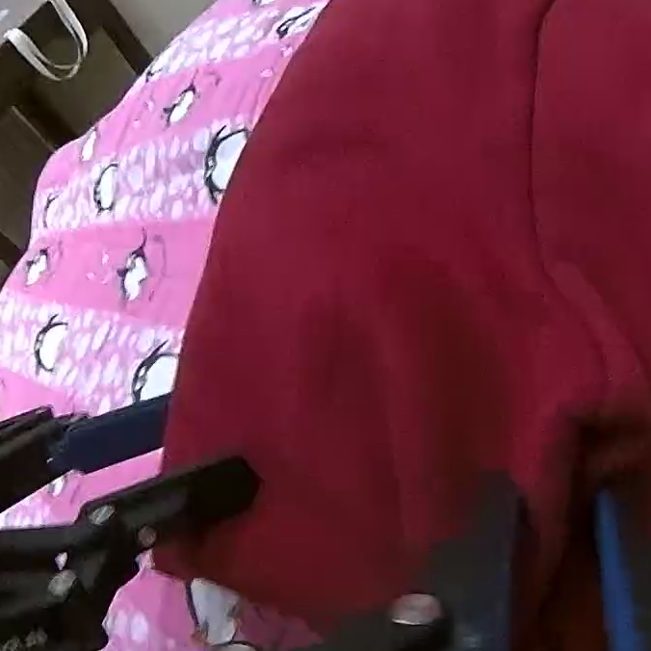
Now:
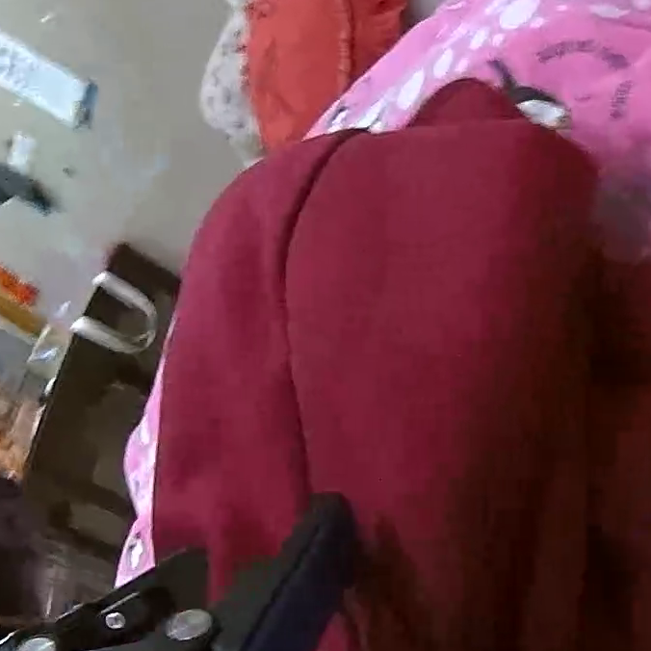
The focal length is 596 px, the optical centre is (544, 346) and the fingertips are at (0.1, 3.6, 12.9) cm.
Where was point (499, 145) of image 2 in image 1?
out of view
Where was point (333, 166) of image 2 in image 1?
out of view
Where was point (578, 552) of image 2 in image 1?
out of view
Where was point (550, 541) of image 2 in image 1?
out of view
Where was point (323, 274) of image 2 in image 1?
[579, 56]
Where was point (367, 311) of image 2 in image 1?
[626, 102]
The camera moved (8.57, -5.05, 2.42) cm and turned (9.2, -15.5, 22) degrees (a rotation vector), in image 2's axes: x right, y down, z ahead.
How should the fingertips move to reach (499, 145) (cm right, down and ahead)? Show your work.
In image 1: out of view, so can't triangulate
Depth by eye ~ 12.9 cm
Right of the camera ~ -1.0 cm
Down from the camera ~ -4.5 cm
Offset = (right, down, depth) - fingertips = (-1.0, -4.5, 12.9) - (0.1, 3.6, 12.9) = (-1.1, -8.1, 0.0) cm
Between the fingers? no
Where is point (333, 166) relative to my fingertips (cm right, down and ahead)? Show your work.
In image 1: out of view, so can't triangulate
Depth by eye ~ 15.7 cm
Right of the camera ~ -6.0 cm
Down from the camera ~ -5.2 cm
Offset = (right, down, depth) - fingertips = (-6.0, -5.2, 15.7) - (0.1, 3.6, 12.9) = (-6.1, -8.8, 2.8) cm
Between the fingers? no
